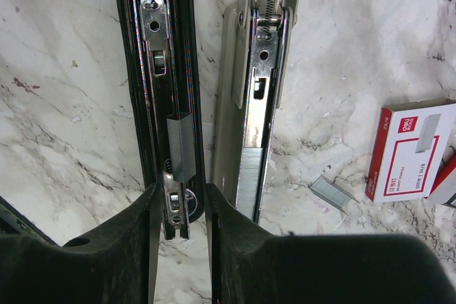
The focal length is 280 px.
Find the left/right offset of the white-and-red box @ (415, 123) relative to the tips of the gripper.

Right by 13.9 centimetres.

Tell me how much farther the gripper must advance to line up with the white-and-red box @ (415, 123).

3.8 centimetres.

